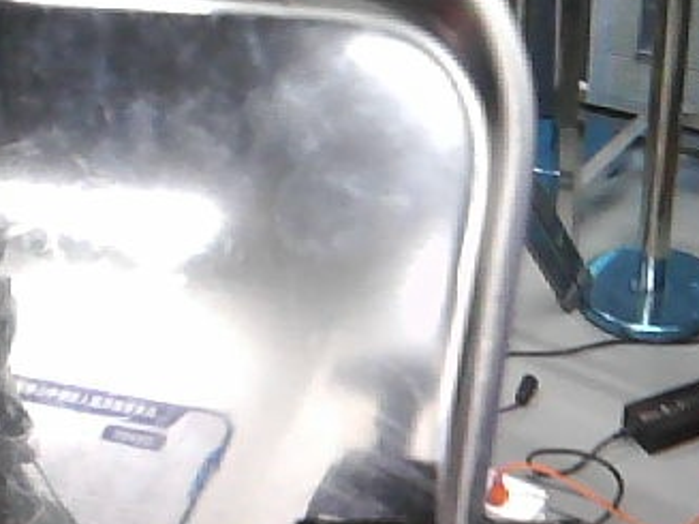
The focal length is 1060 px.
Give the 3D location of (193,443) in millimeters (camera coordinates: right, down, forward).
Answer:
(-25, 30, 172)

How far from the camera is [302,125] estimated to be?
6.88 inches

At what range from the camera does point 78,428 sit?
0.578 ft

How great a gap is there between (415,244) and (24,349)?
0.230 ft

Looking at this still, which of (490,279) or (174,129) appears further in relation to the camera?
(174,129)

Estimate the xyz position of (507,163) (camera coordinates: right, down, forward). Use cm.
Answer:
(2.3, -1.4, 15.3)

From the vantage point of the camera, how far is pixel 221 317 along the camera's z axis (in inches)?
6.85

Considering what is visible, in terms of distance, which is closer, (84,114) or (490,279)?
(490,279)

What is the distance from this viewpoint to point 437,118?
166 millimetres

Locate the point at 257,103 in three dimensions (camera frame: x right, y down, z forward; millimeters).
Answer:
(-15, -26, 179)

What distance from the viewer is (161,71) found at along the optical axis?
0.612ft

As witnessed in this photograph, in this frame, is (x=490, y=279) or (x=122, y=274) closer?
(x=490, y=279)

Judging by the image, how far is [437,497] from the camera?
0.398ft

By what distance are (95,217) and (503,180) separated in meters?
0.073

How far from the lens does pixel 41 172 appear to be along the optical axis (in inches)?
7.53

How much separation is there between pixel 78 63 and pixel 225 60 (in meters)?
0.029

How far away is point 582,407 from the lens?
1150mm

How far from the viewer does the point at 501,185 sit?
0.153 metres

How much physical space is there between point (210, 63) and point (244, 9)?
1.1cm

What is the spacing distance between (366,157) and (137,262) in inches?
1.71

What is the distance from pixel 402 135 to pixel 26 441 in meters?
0.078
